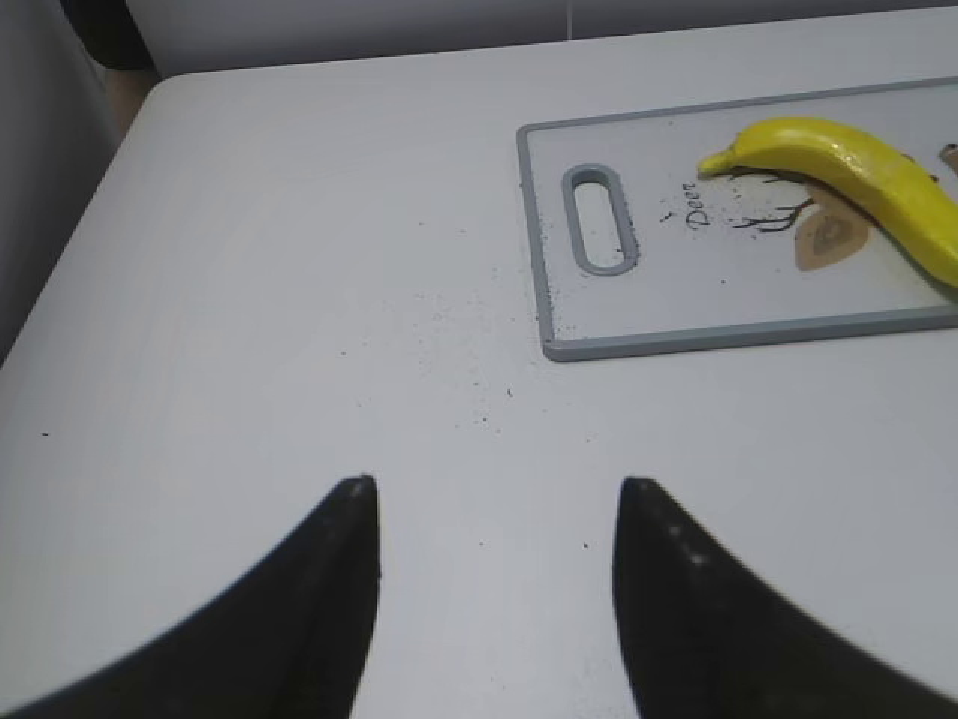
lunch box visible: 0.
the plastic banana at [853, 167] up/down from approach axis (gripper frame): Up: 0.011 meters.
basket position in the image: No basket in this image.
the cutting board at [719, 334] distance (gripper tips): 0.325 meters.
